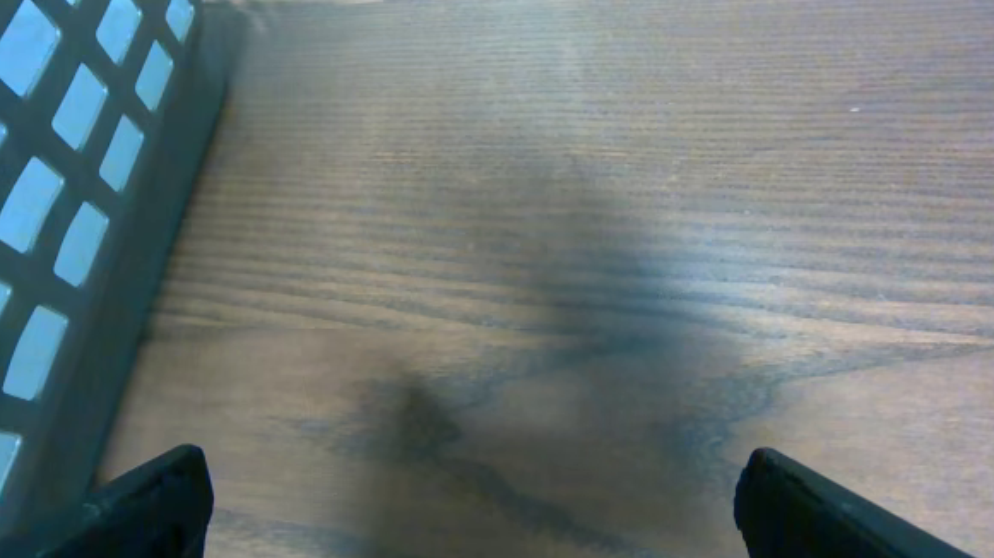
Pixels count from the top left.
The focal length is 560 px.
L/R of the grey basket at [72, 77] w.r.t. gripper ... left
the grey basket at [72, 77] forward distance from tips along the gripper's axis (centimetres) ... 10.2
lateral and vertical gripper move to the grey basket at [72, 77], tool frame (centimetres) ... 11.7 to the left, 5.5 up
